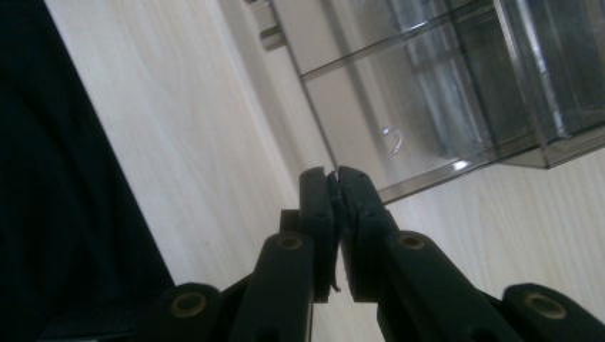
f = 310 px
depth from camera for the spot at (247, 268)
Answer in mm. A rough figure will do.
248 mm
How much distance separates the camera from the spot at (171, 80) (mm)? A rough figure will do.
233 mm
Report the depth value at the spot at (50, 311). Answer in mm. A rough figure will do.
332 mm
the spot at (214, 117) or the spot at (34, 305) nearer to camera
the spot at (214, 117)
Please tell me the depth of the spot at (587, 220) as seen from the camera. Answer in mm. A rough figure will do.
249 mm
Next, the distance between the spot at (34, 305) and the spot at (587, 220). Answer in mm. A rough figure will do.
531 mm
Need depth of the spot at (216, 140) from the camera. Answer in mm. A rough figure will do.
238 mm
